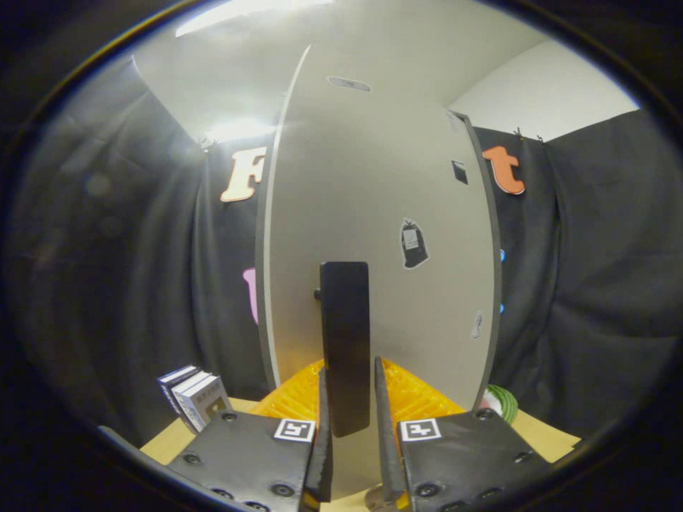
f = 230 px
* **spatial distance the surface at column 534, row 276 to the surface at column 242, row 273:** 115 centimetres
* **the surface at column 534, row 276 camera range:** 71 centimetres
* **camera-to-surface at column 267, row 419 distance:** 7 centimetres
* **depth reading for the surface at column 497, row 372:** 71 centimetres
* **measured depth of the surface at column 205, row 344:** 80 centimetres
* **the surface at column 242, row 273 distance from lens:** 80 centimetres
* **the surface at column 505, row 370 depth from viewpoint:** 70 centimetres
